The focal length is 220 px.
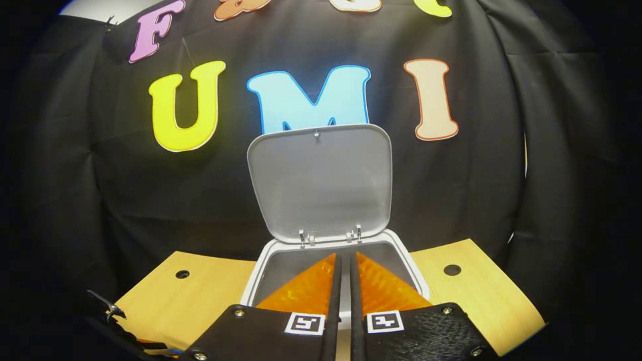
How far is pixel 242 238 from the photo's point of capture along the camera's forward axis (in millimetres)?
651

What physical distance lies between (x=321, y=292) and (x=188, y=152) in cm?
65.2

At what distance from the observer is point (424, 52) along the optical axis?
49.8 cm

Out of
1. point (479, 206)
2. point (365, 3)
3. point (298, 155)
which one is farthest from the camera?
point (479, 206)

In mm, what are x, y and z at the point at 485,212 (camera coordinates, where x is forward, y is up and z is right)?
(631, -153, 617)

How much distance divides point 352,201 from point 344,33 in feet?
1.82

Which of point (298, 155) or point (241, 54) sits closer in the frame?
point (298, 155)

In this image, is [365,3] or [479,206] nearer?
[365,3]

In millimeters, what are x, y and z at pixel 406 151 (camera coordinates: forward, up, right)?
(579, 93, 246)

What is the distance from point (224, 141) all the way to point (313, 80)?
31.9 cm

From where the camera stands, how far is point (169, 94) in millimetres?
519

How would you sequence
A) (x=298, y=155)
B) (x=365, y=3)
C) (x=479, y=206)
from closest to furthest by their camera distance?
(x=298, y=155) < (x=365, y=3) < (x=479, y=206)

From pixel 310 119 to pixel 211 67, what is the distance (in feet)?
1.25

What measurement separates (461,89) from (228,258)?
1.03 metres

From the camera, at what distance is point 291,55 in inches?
20.04

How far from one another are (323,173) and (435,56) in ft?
1.96

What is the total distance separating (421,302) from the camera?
79 mm

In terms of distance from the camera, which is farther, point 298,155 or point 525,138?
point 525,138

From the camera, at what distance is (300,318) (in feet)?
0.23

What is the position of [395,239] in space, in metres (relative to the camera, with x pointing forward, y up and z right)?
(0.300, -0.103, 0.110)

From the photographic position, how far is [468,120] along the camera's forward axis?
0.55m

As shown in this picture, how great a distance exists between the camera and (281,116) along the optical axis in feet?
1.80

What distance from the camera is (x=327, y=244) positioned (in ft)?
1.06
